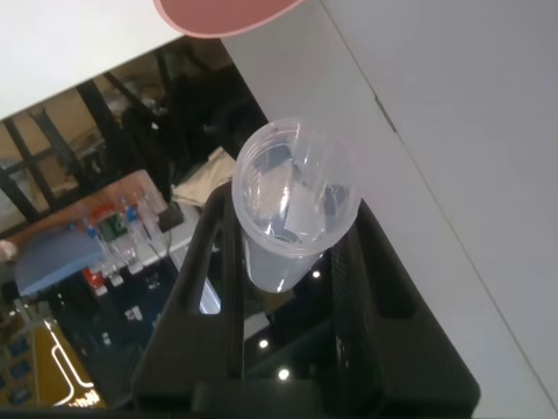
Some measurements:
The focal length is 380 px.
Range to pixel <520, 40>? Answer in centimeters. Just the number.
27.3
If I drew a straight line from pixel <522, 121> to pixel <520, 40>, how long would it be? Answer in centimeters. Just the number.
5.8
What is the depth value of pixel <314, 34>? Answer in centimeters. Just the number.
44.2
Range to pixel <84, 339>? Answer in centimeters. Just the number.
245.0
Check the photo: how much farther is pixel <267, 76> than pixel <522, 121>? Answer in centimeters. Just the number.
25.2
